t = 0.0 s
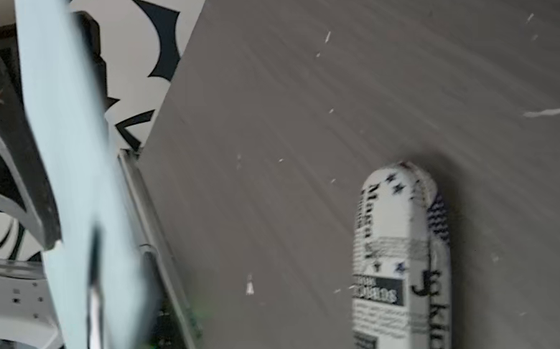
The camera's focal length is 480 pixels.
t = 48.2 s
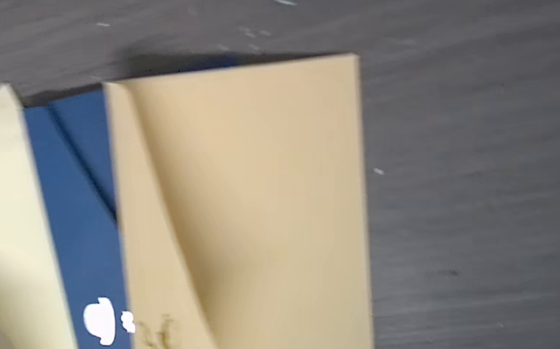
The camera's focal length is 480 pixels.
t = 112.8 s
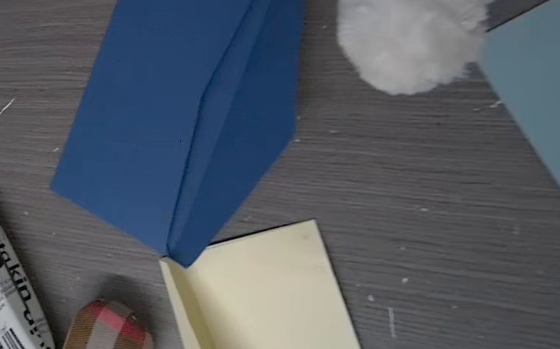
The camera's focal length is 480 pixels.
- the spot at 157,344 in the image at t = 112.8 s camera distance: 35.6 cm
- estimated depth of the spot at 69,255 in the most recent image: 36.0 cm
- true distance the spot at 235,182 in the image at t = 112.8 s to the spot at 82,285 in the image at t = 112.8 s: 14.3 cm
